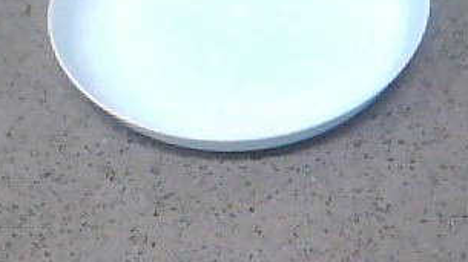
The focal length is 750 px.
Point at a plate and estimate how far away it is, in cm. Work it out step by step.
Location: (232, 14)
Opposite edges: (48, 15), (427, 15)
Size in pixels = 427 - 48 = 379 px
Real size ≈ 18.1 cm
Distance = focal length · real size / size in pixels = 750 · 18.1 / 379 = 35.8 cm
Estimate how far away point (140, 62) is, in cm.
37.1
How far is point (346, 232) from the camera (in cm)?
31.1
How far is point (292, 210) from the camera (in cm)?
31.9
